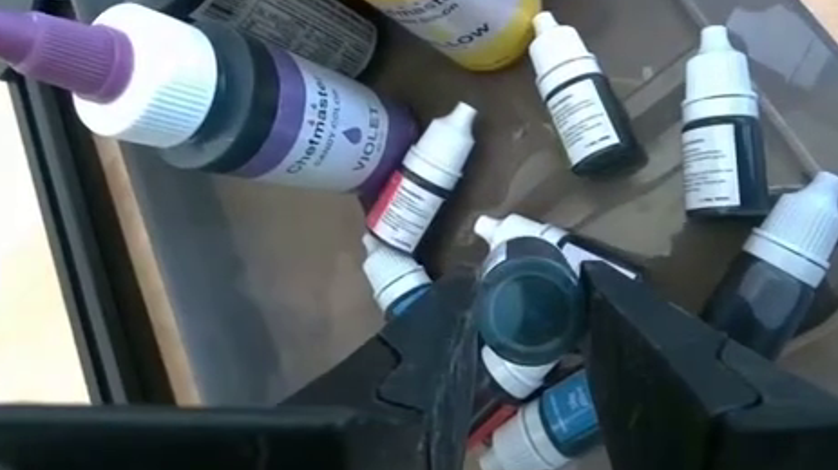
- Give me the range from the camera to the small dark bottle at <726, 181>. Give it in mm. Reply in plain English.
- Relative to the camera, the small dark bottle at <726, 181> sits at a depth of 140 mm.
- Give your best guess for how wide the small dark bottle at <726, 181> is. Give it in mm. Reply in plain English.
- The estimated width of the small dark bottle at <726, 181> is 17 mm.
